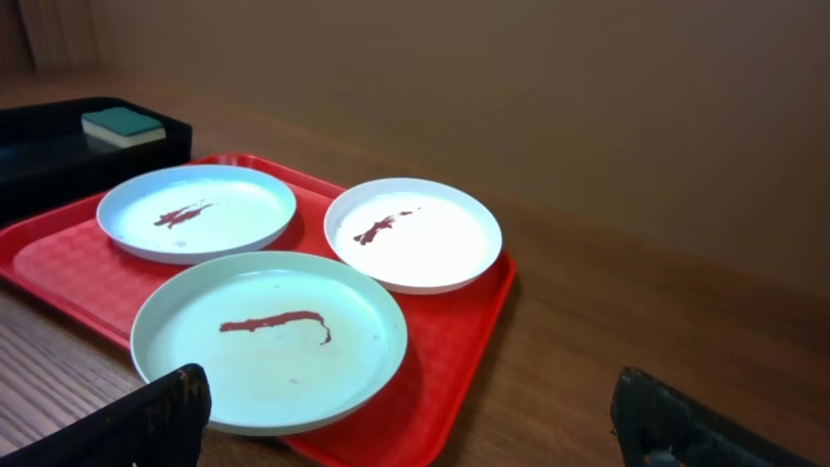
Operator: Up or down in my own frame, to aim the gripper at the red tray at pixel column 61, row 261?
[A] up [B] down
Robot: [B]
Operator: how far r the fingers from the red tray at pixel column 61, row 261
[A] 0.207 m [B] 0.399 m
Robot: [B]
